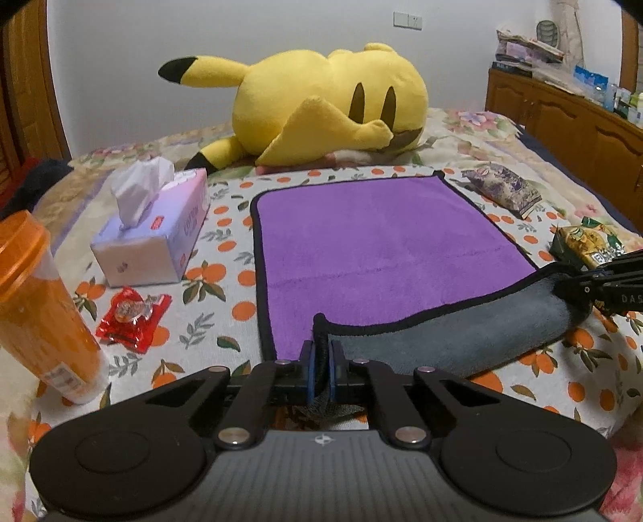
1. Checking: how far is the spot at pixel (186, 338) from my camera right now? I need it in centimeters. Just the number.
21.7
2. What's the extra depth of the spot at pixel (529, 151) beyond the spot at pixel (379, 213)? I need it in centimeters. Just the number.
34.0
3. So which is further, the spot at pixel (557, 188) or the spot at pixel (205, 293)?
spot at pixel (557, 188)
